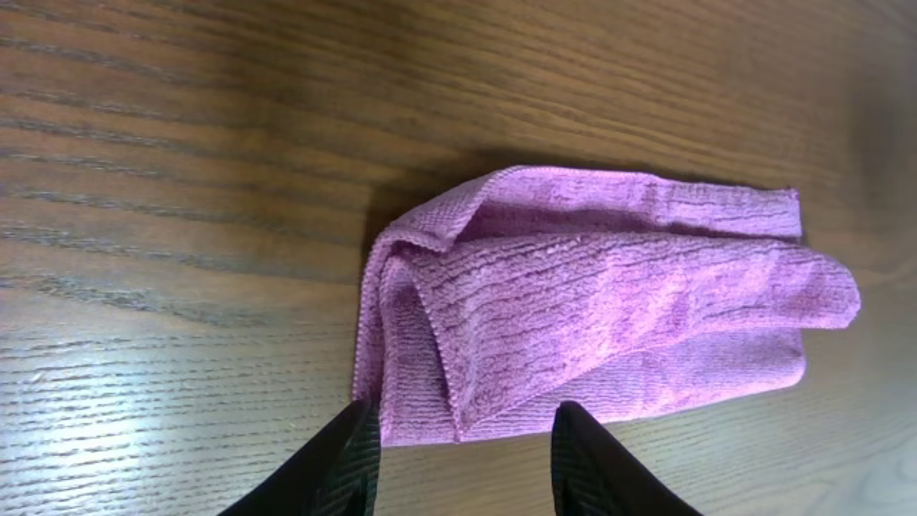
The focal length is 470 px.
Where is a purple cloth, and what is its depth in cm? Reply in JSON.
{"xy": [616, 291], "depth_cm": 21.5}
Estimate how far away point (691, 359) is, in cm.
26.6
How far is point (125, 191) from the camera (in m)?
0.145
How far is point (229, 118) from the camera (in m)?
0.155
